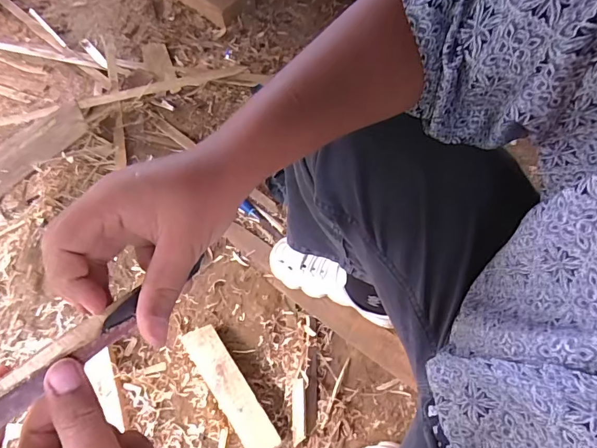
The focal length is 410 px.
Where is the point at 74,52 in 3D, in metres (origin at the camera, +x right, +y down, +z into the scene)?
(-0.607, -0.462, 1.061)

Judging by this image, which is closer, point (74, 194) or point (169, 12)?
point (74, 194)

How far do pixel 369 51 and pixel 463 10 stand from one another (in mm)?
71

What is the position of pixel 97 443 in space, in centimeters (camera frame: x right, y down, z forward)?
(-9.6, 10.5, 19.1)

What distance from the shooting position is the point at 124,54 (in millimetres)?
1046

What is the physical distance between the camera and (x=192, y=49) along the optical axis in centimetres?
105.1

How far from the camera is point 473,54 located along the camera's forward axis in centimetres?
29.9

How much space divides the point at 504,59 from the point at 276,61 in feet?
2.77

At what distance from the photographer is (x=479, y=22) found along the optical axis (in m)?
0.29

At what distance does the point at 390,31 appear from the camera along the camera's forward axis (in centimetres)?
29.3

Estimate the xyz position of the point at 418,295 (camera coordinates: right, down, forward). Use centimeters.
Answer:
(12.5, 7.5, 44.3)

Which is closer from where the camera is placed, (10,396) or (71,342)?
(10,396)

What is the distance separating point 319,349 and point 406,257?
0.39 meters

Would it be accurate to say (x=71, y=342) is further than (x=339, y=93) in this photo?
No

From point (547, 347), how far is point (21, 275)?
34.74 inches

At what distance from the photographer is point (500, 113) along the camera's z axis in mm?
347

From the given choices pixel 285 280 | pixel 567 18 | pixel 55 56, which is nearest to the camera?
pixel 567 18

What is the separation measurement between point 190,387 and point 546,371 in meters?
0.60

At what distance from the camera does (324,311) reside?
77.0 cm

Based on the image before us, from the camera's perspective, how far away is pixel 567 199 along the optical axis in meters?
0.26

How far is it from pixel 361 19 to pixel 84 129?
786 mm

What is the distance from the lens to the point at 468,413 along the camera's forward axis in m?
0.33

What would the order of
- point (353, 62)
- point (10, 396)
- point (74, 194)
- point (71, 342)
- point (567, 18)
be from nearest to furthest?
point (10, 396) < point (71, 342) < point (567, 18) < point (353, 62) < point (74, 194)
